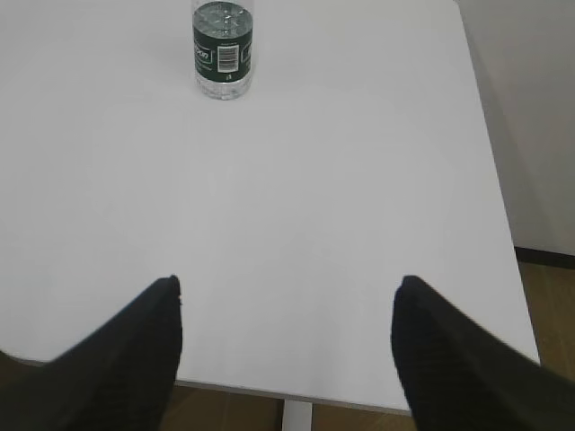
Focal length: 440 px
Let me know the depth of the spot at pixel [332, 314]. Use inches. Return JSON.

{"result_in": 14.0}

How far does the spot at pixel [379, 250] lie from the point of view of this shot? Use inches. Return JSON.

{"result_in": 15.6}

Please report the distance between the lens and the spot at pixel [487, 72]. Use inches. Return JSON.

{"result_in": 30.4}

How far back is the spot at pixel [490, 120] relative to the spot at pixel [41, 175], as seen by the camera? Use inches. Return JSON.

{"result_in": 18.1}

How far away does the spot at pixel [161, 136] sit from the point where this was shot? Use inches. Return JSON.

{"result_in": 17.5}

